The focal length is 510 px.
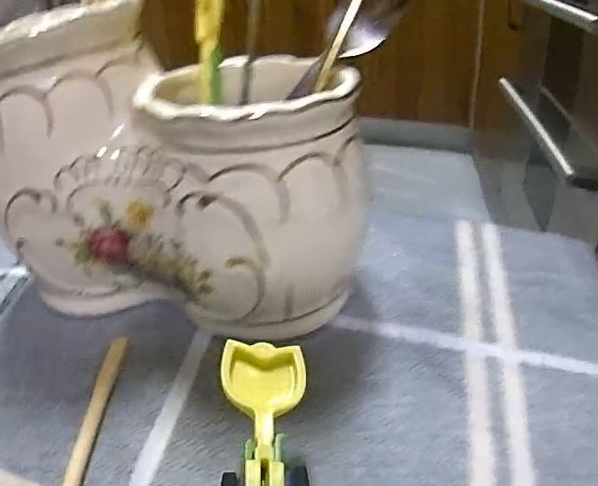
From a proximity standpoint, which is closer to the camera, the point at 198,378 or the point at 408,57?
the point at 198,378

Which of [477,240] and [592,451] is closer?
[592,451]

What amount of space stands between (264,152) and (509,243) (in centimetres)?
16.4

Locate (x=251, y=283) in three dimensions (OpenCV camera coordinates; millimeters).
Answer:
(-17, 14, 181)

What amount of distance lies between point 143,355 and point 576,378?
18.1cm

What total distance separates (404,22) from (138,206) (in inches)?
58.84

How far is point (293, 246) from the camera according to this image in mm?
175

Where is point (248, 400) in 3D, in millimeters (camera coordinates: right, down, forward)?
(-14, 44, 139)

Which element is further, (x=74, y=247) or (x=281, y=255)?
(x=74, y=247)

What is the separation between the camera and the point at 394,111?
5.347ft

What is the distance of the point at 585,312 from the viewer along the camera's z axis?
0.22 metres

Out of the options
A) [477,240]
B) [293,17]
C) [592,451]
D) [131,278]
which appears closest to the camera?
[592,451]

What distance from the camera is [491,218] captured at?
1.29m

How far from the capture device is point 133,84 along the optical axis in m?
0.19

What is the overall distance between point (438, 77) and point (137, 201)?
5.041 feet

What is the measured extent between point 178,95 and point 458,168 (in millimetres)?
1474

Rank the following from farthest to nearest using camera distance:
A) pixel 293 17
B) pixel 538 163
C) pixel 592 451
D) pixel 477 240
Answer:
pixel 293 17
pixel 538 163
pixel 477 240
pixel 592 451

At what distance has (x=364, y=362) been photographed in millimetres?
196

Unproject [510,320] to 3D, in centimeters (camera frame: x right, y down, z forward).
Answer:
(9.5, 3.1, 21.5)

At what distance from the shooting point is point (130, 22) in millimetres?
182

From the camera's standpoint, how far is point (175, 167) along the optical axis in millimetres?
169

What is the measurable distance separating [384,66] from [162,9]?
728 millimetres

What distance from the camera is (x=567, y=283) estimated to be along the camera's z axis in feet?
0.78
